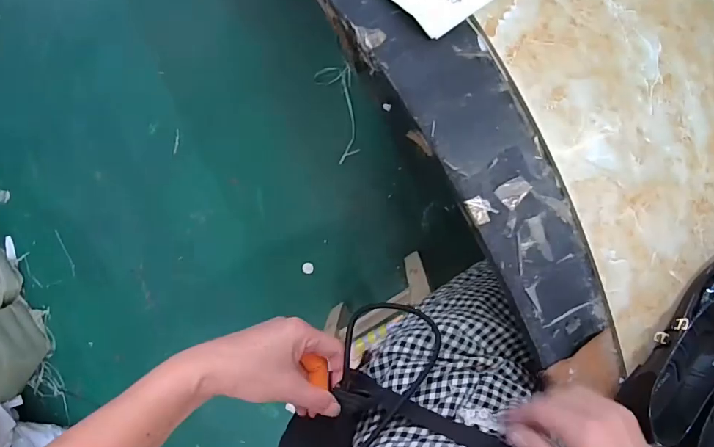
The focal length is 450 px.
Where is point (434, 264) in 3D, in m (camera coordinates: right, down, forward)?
(0.185, 0.095, 1.068)

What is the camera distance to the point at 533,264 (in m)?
0.367

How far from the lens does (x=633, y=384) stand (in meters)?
0.342

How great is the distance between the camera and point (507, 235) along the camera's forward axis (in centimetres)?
36.7

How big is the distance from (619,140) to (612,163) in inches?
0.88

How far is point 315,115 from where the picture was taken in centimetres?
109.4

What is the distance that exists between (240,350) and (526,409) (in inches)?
8.73

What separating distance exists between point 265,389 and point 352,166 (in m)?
0.818

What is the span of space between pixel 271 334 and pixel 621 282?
306mm

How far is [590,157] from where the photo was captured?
0.349 meters

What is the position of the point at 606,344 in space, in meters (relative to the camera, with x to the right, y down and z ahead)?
(0.236, 0.101, 0.364)

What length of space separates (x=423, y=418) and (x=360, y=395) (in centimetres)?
5.8

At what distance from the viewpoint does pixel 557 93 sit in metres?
0.346

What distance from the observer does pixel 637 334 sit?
0.349 metres

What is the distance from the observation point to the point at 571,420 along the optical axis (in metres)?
0.263

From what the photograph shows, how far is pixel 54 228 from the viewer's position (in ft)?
3.779

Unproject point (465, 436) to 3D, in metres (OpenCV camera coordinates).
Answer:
(0.093, 0.171, 0.335)

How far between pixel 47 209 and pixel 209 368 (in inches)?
47.19
